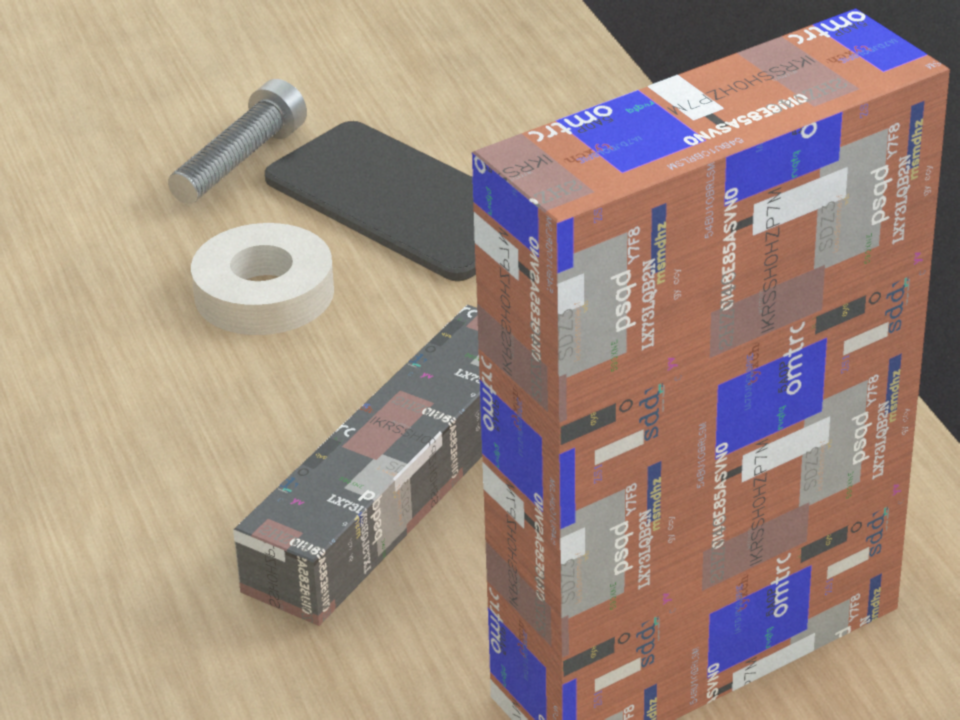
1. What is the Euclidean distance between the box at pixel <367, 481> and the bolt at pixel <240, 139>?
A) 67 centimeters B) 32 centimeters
B
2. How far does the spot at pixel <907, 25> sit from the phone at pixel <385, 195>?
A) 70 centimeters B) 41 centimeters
A
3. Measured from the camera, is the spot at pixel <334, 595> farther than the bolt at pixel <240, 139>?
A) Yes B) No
B
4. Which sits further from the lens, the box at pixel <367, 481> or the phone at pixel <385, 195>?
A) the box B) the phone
B
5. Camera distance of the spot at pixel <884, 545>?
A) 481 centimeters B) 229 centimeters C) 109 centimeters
C
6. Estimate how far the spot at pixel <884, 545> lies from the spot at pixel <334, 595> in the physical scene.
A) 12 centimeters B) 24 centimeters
B
